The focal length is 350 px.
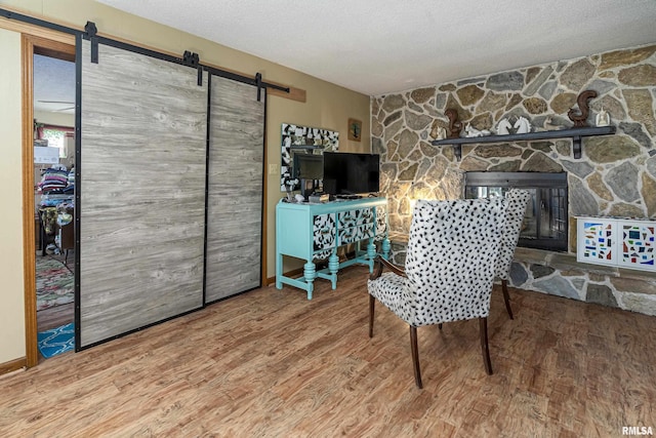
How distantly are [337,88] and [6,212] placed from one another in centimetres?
357

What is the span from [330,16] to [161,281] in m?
2.43

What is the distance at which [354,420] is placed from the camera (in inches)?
68.4

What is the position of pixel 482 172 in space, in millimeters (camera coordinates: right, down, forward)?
(1857, -555, 4215)

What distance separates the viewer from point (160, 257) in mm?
2789

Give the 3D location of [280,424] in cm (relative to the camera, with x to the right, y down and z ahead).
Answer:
(-23, 100, 171)

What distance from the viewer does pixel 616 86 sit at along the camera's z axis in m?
3.32

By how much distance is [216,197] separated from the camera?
3.18 metres

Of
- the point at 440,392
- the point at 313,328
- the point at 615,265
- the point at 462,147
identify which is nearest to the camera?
the point at 440,392

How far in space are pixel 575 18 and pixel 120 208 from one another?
365 cm

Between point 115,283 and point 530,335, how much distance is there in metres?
3.11

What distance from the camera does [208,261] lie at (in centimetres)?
318

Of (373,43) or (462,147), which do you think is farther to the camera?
(462,147)

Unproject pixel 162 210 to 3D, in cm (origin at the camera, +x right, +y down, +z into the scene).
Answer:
(-131, -6, 277)

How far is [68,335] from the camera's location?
262 cm

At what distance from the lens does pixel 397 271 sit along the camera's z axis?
2268 millimetres

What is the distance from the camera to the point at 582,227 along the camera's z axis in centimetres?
343

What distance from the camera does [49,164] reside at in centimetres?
618

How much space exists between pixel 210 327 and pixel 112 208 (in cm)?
115

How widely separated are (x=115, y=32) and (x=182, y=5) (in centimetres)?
53

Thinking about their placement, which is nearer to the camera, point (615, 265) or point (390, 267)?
point (390, 267)

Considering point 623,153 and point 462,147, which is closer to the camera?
point 623,153

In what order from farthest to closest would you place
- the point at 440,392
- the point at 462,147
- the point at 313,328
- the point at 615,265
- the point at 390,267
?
the point at 462,147 > the point at 615,265 > the point at 313,328 > the point at 390,267 > the point at 440,392
